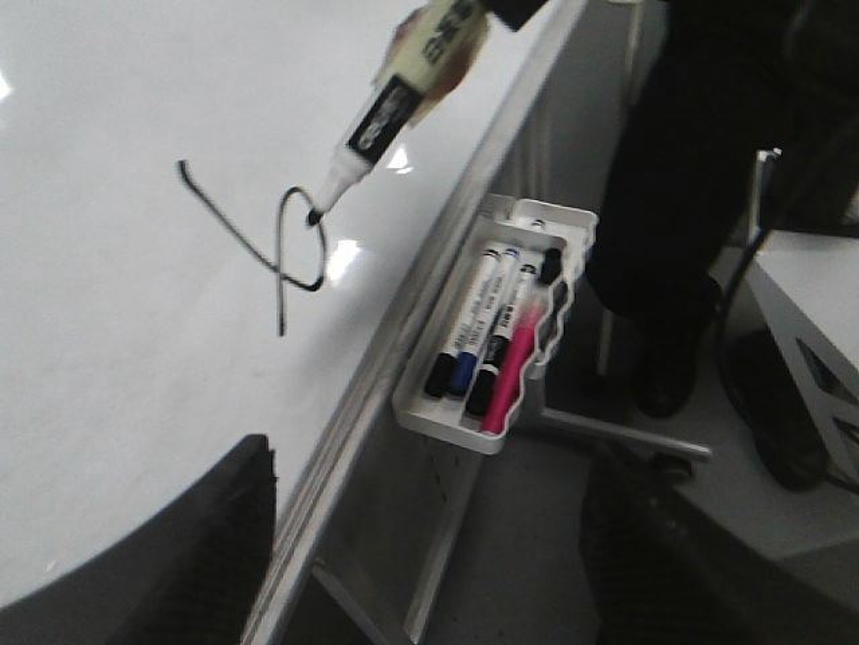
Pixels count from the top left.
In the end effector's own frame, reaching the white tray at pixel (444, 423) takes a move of 0.015 m right, 0.169 m down and 0.296 m forward.
